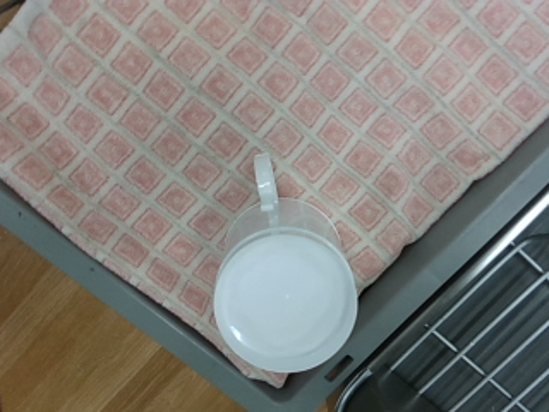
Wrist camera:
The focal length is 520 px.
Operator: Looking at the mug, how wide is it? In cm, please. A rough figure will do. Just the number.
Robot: 6
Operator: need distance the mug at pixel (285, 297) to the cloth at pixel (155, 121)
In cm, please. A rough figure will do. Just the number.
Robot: 13
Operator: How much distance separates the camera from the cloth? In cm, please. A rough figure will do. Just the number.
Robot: 30
